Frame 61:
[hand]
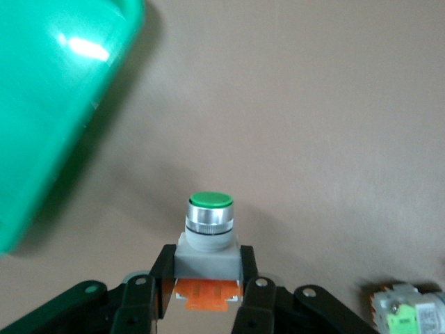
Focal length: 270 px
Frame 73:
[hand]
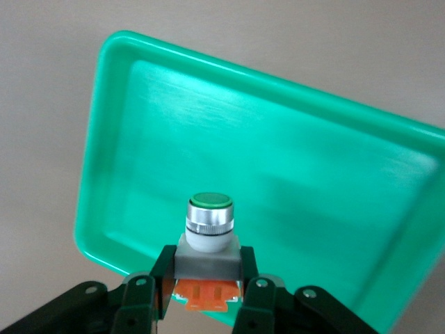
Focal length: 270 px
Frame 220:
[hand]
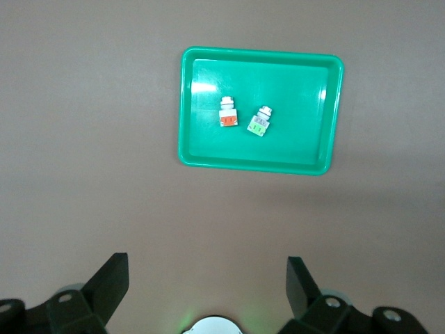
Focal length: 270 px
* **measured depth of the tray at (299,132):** 60.5 cm.
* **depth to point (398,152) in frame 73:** 22.9 cm.
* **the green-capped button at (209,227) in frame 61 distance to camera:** 14.0 cm.
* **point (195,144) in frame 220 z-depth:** 62.0 cm.
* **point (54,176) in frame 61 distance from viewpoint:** 21.2 cm.
